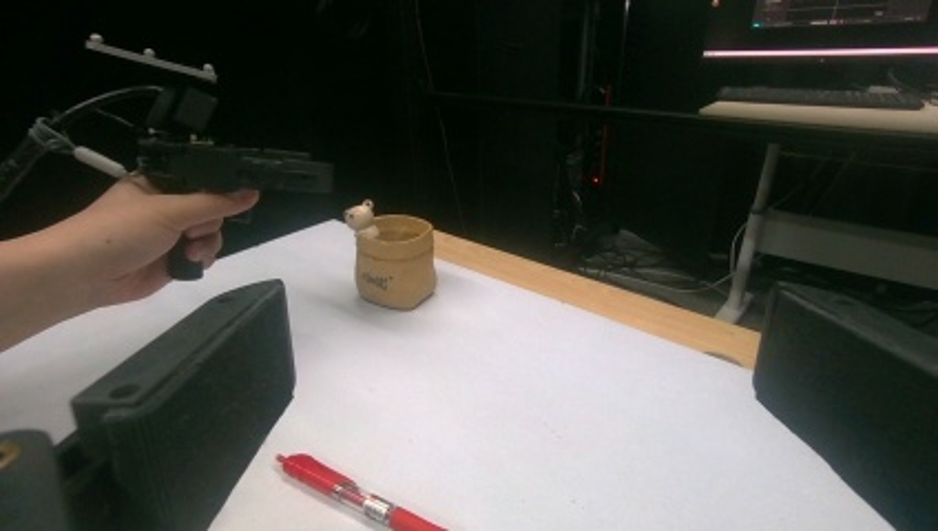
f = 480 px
The vector from the red pen at (304, 470) to the small tan bag-shaped pen holder at (394, 273) has a length of twenty-one centimetres.
For the small tan bag-shaped pen holder at (394, 273), the width is eight centimetres.
In camera coordinates, the red pen at (304, 470) has a depth of thirty centimetres.
The small tan bag-shaped pen holder at (394, 273) is at a depth of forty-seven centimetres.
